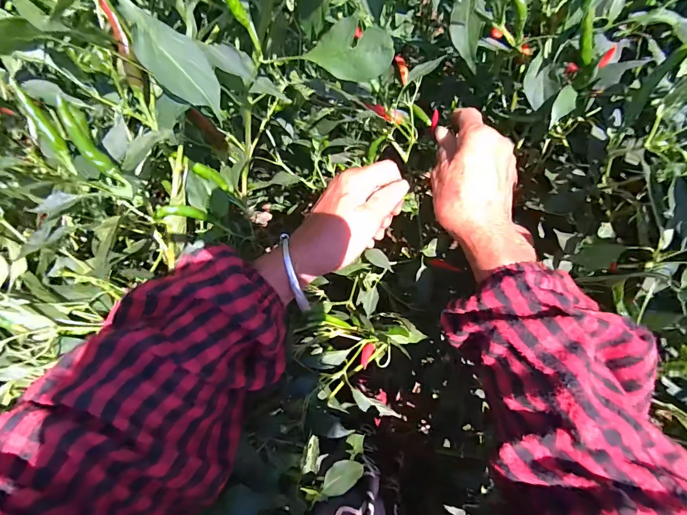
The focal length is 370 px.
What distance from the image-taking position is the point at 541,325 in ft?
0.741

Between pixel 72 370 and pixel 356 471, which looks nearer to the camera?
pixel 72 370

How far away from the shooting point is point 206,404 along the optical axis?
0.787 ft

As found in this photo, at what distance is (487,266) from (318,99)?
0.754 ft

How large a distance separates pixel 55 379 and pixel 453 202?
29.1 centimetres

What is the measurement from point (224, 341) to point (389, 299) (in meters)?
0.220

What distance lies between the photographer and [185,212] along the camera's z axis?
257 mm

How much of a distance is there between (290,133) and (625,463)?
36.9 centimetres

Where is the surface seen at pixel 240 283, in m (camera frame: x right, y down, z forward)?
(-0.066, 0.017, 0.237)

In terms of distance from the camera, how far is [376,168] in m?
0.315

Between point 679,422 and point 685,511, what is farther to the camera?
point 679,422

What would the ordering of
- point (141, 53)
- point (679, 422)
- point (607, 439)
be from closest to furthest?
1. point (141, 53)
2. point (607, 439)
3. point (679, 422)

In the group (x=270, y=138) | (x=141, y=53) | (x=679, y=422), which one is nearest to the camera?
(x=141, y=53)

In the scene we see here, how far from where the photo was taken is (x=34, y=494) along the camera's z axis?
0.187m

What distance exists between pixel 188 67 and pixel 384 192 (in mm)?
180

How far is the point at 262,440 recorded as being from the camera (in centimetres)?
29.6

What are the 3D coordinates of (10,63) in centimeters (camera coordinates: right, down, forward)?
(-23.9, -13.9, 26.6)

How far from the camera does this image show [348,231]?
0.282m

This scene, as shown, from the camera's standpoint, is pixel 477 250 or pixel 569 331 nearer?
pixel 569 331

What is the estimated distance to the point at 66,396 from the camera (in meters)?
0.210

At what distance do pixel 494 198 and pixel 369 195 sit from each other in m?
0.098

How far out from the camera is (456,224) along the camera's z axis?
28.9 centimetres

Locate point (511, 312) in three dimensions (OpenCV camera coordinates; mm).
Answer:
(112, 37, 247)
